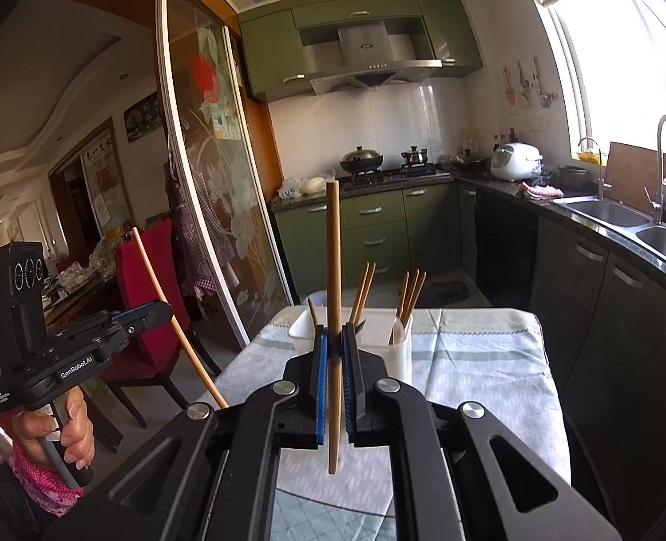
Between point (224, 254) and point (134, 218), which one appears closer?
point (224, 254)

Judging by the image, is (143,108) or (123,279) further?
(143,108)

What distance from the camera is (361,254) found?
1.887 metres

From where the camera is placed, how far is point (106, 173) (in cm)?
220.0

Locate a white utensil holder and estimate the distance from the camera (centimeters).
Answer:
(390, 353), 26.8 centimeters

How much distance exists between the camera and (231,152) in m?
1.272

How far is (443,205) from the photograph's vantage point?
5.594 ft

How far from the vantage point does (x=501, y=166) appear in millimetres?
1236

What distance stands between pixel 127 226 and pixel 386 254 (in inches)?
107.00

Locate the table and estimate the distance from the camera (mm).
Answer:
(488,362), 383 mm

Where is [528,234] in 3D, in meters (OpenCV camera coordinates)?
(0.828, -0.153, 0.939)

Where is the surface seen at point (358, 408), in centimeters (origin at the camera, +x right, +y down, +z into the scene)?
(0.8, 4.1, 7.4)

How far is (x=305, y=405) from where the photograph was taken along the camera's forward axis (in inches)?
3.00

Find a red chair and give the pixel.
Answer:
[146,277]

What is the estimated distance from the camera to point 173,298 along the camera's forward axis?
1.157m

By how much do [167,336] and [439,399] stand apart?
115.9 cm

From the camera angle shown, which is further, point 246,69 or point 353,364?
point 246,69

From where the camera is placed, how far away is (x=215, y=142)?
1.100m

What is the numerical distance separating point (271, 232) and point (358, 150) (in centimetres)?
85.8

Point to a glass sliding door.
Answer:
(212,188)

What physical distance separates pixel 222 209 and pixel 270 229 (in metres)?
0.617
